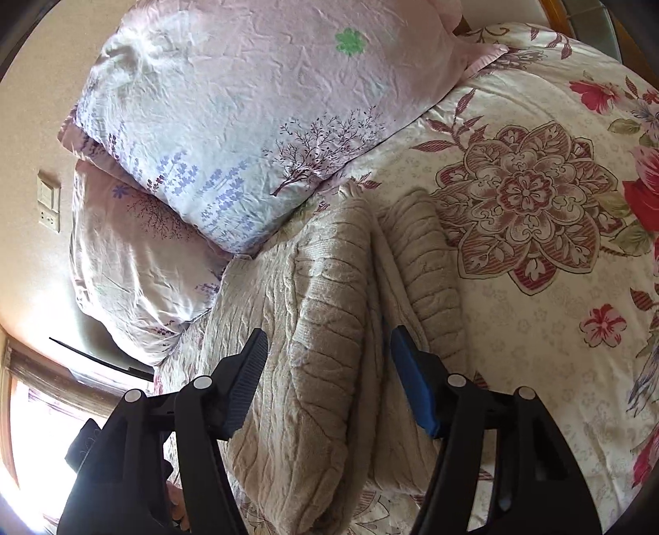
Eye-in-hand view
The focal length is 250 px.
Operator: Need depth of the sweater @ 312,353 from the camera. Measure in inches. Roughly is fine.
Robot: 5 in
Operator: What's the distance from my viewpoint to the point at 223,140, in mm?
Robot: 196 mm
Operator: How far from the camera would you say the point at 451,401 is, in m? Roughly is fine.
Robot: 0.07 m
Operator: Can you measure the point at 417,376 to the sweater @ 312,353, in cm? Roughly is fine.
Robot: 5 cm
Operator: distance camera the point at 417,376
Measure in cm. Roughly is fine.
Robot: 8 cm
